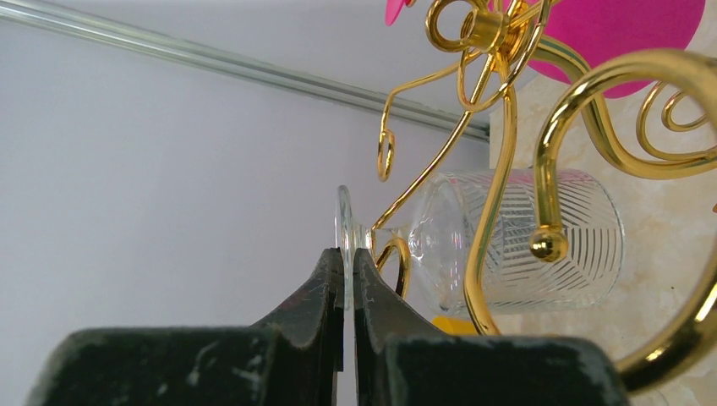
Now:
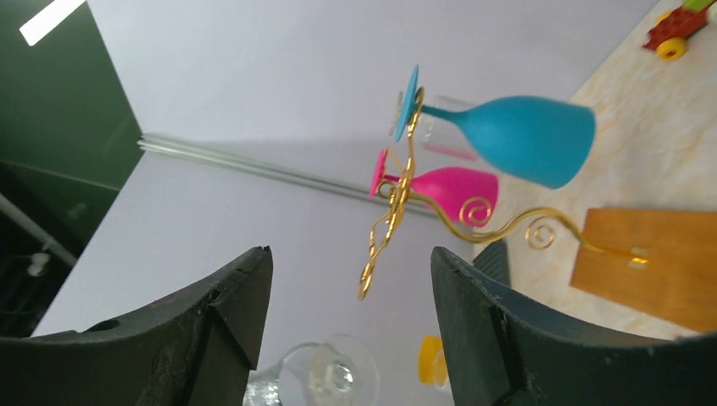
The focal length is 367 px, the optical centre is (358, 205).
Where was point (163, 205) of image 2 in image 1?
[27, 109]
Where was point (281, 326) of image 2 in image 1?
[226, 285]
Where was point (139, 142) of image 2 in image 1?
out of view
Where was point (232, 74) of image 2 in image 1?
out of view
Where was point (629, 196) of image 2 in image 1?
out of view
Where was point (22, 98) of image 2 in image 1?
out of view
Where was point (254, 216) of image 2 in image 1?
[178, 127]
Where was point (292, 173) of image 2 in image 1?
[234, 60]
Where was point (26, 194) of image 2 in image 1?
out of view
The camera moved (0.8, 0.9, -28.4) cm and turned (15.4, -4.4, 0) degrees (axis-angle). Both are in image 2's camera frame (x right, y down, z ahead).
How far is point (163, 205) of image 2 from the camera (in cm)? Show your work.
Same point in image 1: (27, 109)
Lens distortion: small
Corrected for the turn = (27, 109) rotated by (-15.4, 4.4, 0) degrees = (84, 212)
Disparity in x = 84 − 163 = -79 px
Pixels from centre = 84 − 358 = -274 px
Depth = (focal length × move right − pixels from centre × move ahead) ÷ disparity = (367 × 0.8 − (-274) × (-28.4)) ÷ (-79) = (293.6 − 7781.6) ÷ (-79) = -7488 ÷ (-79) = 94.8 cm
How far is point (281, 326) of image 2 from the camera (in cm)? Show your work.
Same point in image 1: (226, 285)
Lens distortion: small
Corrected for the turn = (226, 285) rotated by (-15.4, 4.4, 0) degrees = (246, 394)
Disparity in y = 394 − 326 = 68 px
Pixels from centre = 394 − 205 = 189 px
Depth = (focal length × move down − pixels from centre × move ahead) ÷ disparity = (367 × 0.9 − 189 × (-28.4)) ÷ 68 = (330.3 − (-5367.6)) ÷ 68 = 5697.9 ÷ 68 = 83.8 cm
